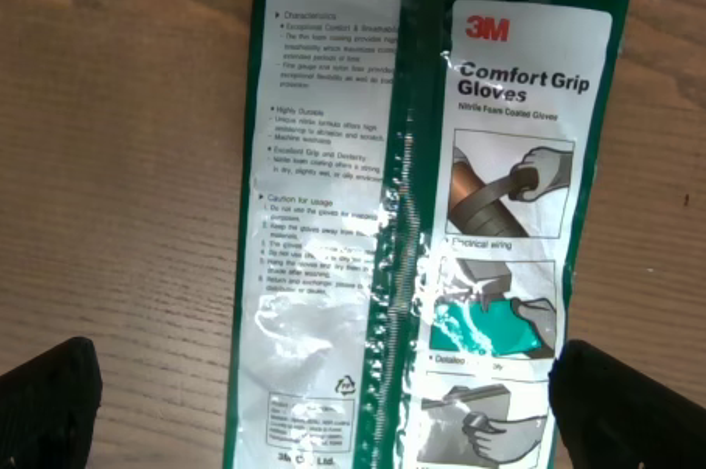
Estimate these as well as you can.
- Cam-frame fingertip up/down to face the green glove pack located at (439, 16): up
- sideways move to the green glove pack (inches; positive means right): 1.7
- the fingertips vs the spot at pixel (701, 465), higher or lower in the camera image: higher
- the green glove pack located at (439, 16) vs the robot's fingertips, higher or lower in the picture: higher
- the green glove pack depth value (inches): 7.1
